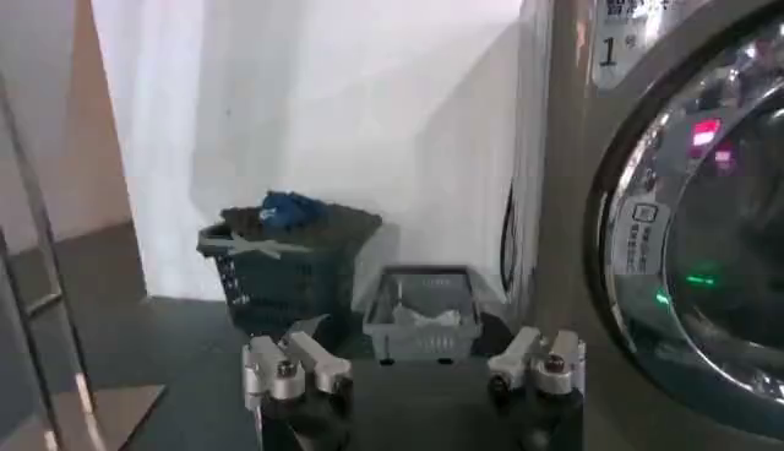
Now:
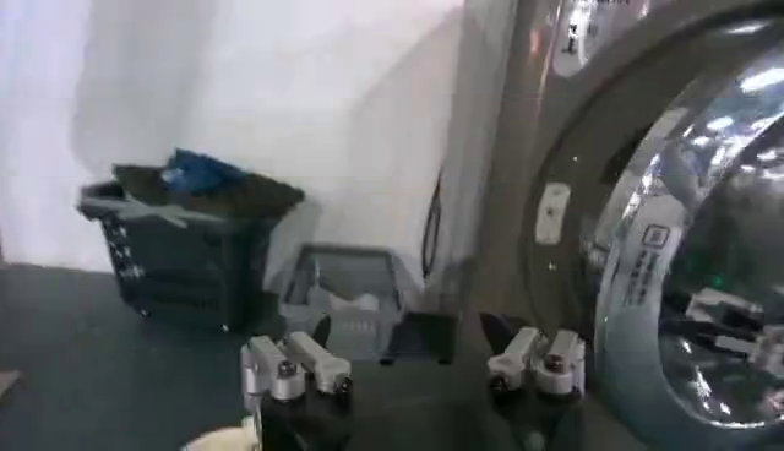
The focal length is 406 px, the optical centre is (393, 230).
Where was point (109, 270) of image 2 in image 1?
[223, 299]
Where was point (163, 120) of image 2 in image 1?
[258, 166]
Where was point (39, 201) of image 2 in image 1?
[170, 244]
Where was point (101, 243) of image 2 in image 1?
[216, 276]
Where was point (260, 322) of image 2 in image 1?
[349, 342]
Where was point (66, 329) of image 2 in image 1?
[194, 350]
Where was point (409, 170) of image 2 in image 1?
[481, 188]
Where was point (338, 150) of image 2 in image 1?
[411, 175]
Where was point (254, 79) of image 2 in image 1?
[330, 120]
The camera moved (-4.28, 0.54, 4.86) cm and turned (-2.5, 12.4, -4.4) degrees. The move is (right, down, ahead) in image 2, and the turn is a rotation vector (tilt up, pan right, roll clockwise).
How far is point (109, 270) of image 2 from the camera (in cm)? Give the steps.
Same point in image 1: (223, 299)
Lens distortion: small
With the camera's turn undone = (223, 299) rotated by (2.5, -12.4, 4.4) degrees = (104, 270)
Shift in x = 104 - 109 = -5 px, too small to triangulate
Depth by eye ≈ 142.7 cm
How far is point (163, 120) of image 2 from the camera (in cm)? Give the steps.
Same point in image 1: (258, 166)
Lens distortion: small
With the camera's turn undone = (258, 166) rotated by (2.5, -12.4, 4.4) degrees = (156, 125)
Shift in x = 156 - 163 = -7 px, too small to triangulate
Depth by eye ≈ 127.5 cm
